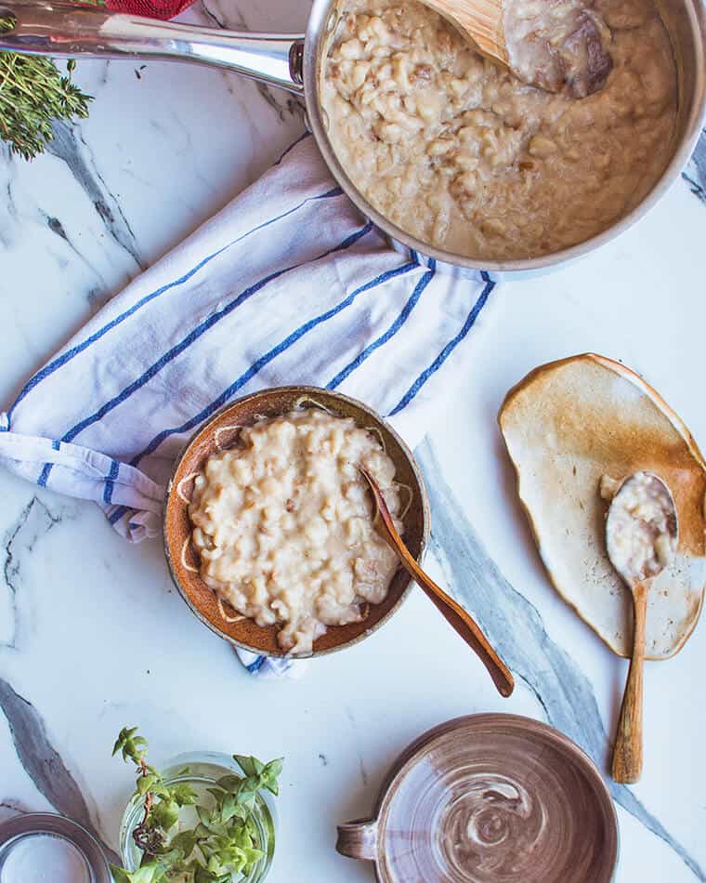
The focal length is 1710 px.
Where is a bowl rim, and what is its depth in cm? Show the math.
Location: (301, 393)
Opposite edges: (217, 635), (368, 406)
Size in pixels = √((368 − 217)² + (635 − 406)²) = 274 px
True size ≈ 14.5 cm
Distance = focal length × true size ÷ size in pixels = 1710 × 14.5 ÷ 274 = 90.5 cm
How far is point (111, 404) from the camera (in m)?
0.955
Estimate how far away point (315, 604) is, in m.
0.903
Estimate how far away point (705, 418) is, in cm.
98.0
